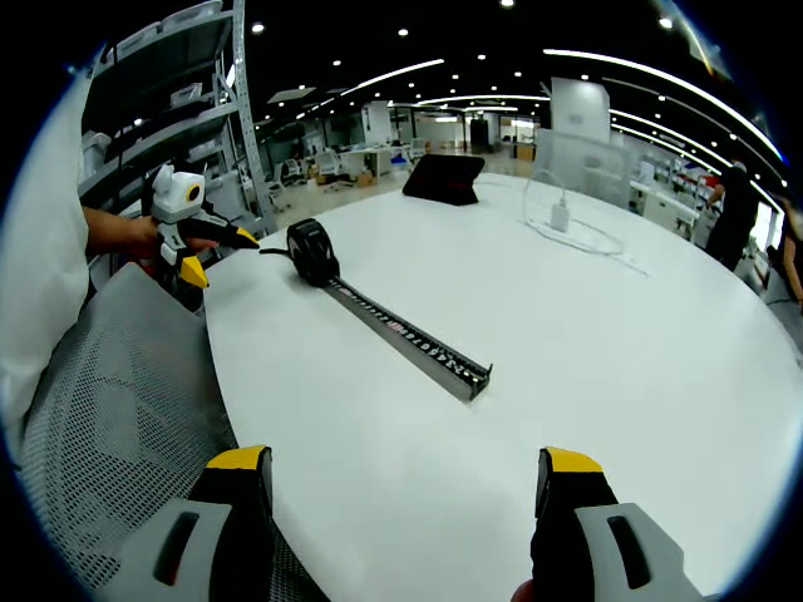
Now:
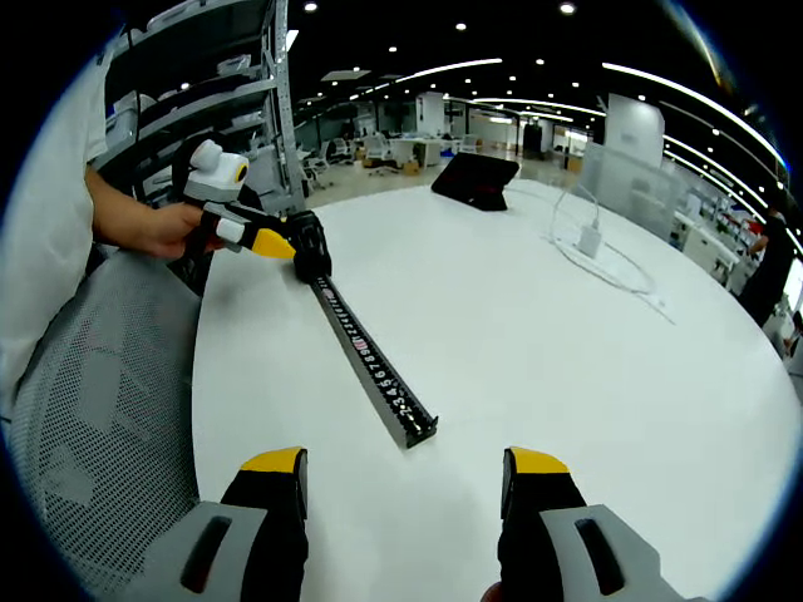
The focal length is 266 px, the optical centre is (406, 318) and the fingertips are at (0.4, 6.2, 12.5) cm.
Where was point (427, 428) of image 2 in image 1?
[483, 378]
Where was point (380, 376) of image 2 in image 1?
[426, 348]
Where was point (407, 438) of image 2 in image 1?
[469, 390]
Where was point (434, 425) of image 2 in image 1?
[488, 375]
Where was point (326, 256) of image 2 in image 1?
[333, 259]
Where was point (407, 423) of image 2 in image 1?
[466, 378]
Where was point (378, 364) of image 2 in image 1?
[419, 339]
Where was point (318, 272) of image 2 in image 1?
[327, 275]
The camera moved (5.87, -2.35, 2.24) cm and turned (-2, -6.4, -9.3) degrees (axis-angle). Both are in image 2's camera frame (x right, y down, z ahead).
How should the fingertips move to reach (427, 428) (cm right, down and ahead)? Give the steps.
Same point in image 1: (483, 378)
Lens distortion: small
Without the rotation = (483, 378) rotated by (2, 6.4, 9.3) degrees = (505, 385)
Shift in x = 505 - 427 = 78 px
Pixels from centre = 505 - 406 = 99 px
Depth = (focal length * move right - pixels from centre * move ahead) / shift = (266 * 5.87 - 99 * 2.24) / 78 = (1561.42 - 221.76) / 78 = 1339.66 / 78 = 17.2 cm
Right of the camera ~ 1.5 cm
Down from the camera ~ 7.6 cm
From the fingertips = (right, down, depth) - fingertips = (1.5, 7.6, 17.2) - (0.4, 6.2, 12.5) = (1.1, 1.4, 4.7) cm
Would the fingertips close on that exact spot? no
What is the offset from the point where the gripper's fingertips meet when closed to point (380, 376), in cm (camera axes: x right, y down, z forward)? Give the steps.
Same point in image 1: (426, 348)
Lens distortion: small
Without the rotation = (426, 348) rotated by (2, 6.4, 9.3) degrees = (452, 344)
Shift in x = 452 - 380 = 72 px
Pixels from centre = 452 - 406 = 46 px
Depth = (focal length * move right - pixels from centre * move ahead) / shift = (266 * 5.87 - 46 * 2.24) / 72 = (1561.42 - 103.04) / 72 = 1458.38 / 72 = 20.3 cm
Right of the camera ~ -2.0 cm
Down from the camera ~ 4.6 cm
From the fingertips = (right, down, depth) - fingertips = (-2.0, 4.6, 20.3) - (0.4, 6.2, 12.5) = (-2.4, -1.6, 7.8) cm
Would the fingertips close on that exact spot? no
